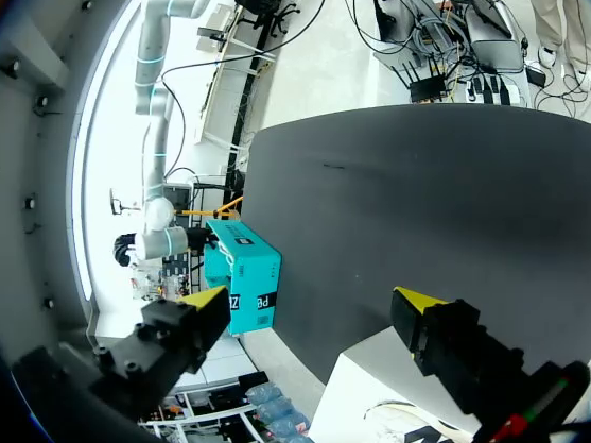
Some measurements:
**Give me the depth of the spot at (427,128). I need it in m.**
around 0.306 m

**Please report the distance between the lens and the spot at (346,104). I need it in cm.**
around 148.6 cm

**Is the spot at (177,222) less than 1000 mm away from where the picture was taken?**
no

